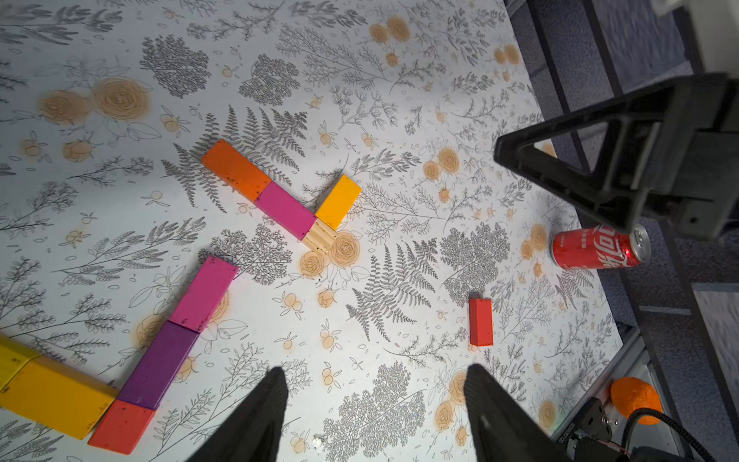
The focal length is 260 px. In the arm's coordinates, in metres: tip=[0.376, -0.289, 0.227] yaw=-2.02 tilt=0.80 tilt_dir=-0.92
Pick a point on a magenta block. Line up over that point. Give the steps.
Magenta block: at (198, 303)
Spot straight below the gripper: (291, 322)
Error right in the picture ≈ -0.084 m
Error up in the picture ≈ 0.020 m
Picture right, in the arm's axes = (cos(yaw), sin(yaw)) = (cos(-2.02), sin(-2.02)) = (-0.434, -0.901)
Picture up, in the arm's axes = (-sin(yaw), cos(yaw)) = (0.901, -0.434)
Move = error right × picture right + error up × picture up = -0.084 × (-0.434, -0.901) + 0.020 × (0.901, -0.434) = (0.054, 0.067) m
Goal = tip + move = (0.376, -0.289) + (0.054, 0.067) = (0.430, -0.222) m
Distance to move = √(0.054² + 0.067²) = 0.086 m
Lined up already (within 0.02 m)? 0.086 ≥ 0.02, so no
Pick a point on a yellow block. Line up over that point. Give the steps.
Yellow block: at (332, 212)
Spot straight below the gripper: (291, 322)
Error right in the picture ≈ 0.036 m
Error up in the picture ≈ 0.113 m
Picture right, in the arm's axes = (cos(yaw), sin(yaw)) = (cos(-2.02), sin(-2.02)) = (-0.434, -0.901)
Picture up, in the arm's axes = (-sin(yaw), cos(yaw)) = (0.901, -0.434)
Move = error right × picture right + error up × picture up = 0.036 × (-0.434, -0.901) + 0.113 × (0.901, -0.434) = (0.086, -0.081) m
Goal = tip + move = (0.376, -0.289) + (0.086, -0.081) = (0.462, -0.370) m
Distance to move = √(0.086² + (-0.081)²) = 0.118 m
Lined up already (within 0.02 m)? 0.118 ≥ 0.02, so no
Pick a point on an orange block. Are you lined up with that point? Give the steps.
Orange block: at (224, 161)
Spot straight below the gripper: (291, 322)
Error right in the picture ≈ -0.076 m
Error up in the picture ≈ 0.149 m
Picture right, in the arm's axes = (cos(yaw), sin(yaw)) = (cos(-2.02), sin(-2.02)) = (-0.434, -0.901)
Picture up, in the arm's axes = (-sin(yaw), cos(yaw)) = (0.901, -0.434)
Move = error right × picture right + error up × picture up = -0.076 × (-0.434, -0.901) + 0.149 × (0.901, -0.434) = (0.167, 0.004) m
Goal = tip + move = (0.376, -0.289) + (0.167, 0.004) = (0.543, -0.285) m
Distance to move = √(0.167² + 0.004²) = 0.167 m
Lined up (within 0.02 m)? 0.167 ≥ 0.02, so no
